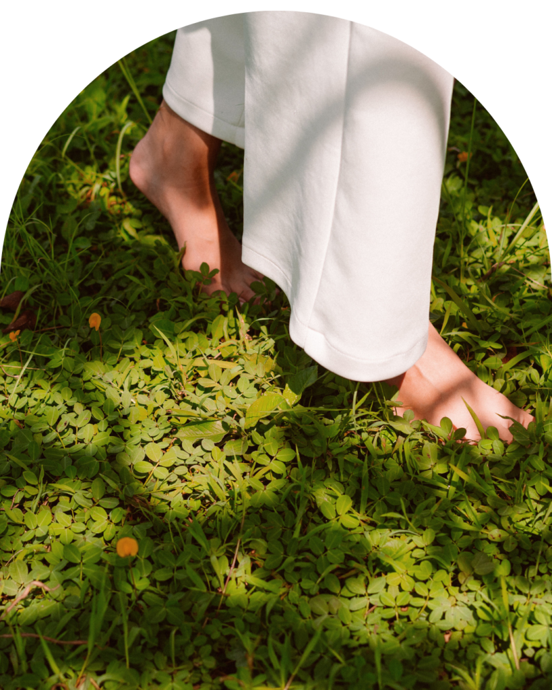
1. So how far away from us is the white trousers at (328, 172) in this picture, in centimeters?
Approx. 109.2 centimeters
